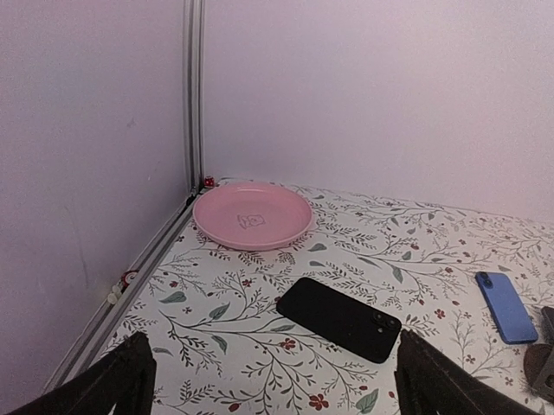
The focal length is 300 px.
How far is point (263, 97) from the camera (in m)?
0.558
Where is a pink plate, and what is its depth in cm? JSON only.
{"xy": [247, 216], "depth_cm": 50.8}
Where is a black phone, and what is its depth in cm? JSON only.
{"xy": [343, 320], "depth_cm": 32.2}
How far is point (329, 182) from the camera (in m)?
0.624
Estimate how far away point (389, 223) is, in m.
0.526
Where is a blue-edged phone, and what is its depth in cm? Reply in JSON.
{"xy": [508, 311], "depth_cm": 31.6}
